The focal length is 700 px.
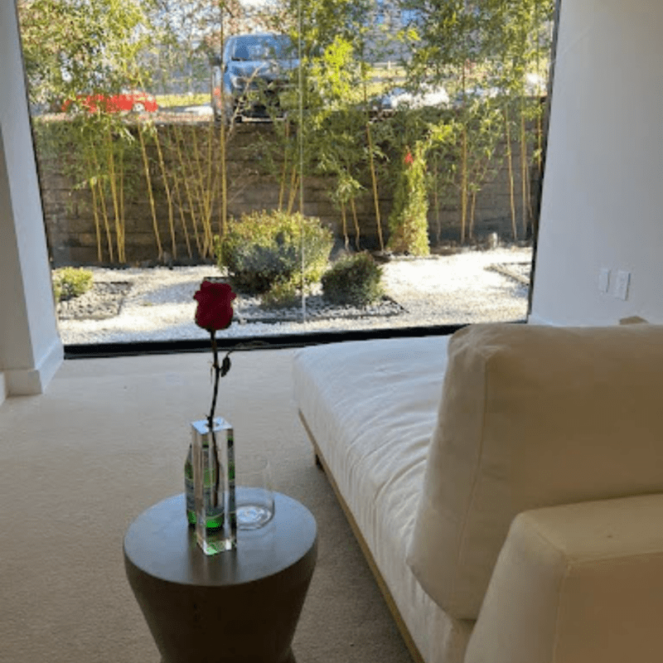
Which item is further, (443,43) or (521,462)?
(443,43)

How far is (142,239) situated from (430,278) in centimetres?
171

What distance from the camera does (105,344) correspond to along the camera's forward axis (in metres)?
3.92

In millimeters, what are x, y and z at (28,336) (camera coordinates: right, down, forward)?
(-1413, 25, 3256)

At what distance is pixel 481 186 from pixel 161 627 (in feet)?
11.4

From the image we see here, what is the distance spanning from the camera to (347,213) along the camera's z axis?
405 cm

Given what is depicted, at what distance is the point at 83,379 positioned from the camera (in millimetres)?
3490

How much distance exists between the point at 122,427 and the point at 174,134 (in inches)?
67.8

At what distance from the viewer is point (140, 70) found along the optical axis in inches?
144

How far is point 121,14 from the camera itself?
11.7 ft

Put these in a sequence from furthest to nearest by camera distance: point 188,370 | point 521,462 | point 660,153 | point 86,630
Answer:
point 188,370, point 660,153, point 86,630, point 521,462

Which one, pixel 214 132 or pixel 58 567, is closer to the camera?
pixel 58 567

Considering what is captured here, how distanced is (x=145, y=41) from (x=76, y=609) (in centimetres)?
291

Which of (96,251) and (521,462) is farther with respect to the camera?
(96,251)

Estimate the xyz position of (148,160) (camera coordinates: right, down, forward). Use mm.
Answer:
(-990, -927, 3783)

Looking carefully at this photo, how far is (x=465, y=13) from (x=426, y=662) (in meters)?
3.62

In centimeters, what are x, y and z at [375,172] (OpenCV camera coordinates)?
(25, -92, 404)

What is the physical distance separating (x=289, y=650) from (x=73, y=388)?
234cm

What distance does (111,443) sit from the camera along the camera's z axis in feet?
8.95

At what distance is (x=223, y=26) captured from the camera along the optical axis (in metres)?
3.68

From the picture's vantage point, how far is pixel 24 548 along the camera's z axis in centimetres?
202

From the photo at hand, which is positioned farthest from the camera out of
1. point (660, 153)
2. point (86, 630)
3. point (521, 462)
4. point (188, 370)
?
point (188, 370)

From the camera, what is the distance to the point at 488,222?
4238 millimetres
